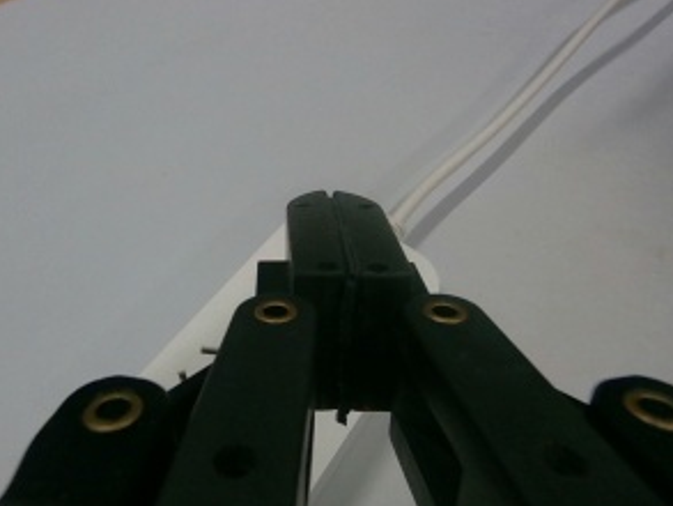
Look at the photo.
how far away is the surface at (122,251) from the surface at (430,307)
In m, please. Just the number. 0.184
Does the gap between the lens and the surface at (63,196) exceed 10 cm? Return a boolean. true
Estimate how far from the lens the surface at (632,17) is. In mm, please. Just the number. 381
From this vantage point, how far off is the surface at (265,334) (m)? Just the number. 0.070
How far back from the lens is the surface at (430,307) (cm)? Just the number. 7.9
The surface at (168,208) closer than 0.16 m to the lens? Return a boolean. false
